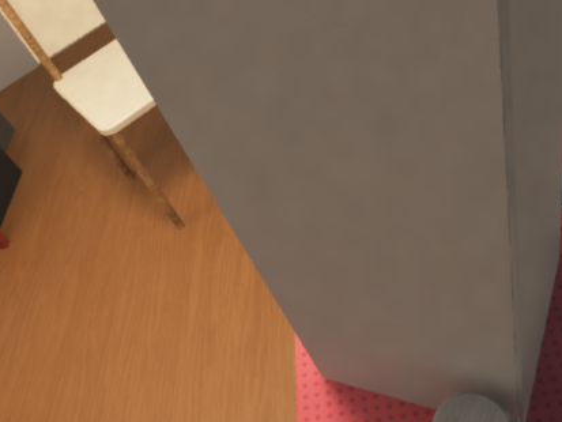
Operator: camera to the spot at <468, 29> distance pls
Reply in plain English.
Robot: The depth at the spot at <468, 29> is 269 mm.
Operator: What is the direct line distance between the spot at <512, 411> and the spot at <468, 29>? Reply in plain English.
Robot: distance from the spot at <512, 411> to the spot at <468, 29> is roughly 448 mm
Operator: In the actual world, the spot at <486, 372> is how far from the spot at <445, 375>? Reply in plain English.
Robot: distance from the spot at <486, 372> to the spot at <445, 375> is roughly 52 mm
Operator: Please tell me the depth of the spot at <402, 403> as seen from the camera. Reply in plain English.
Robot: The camera's distance to the spot at <402, 403> comes out to 681 mm.
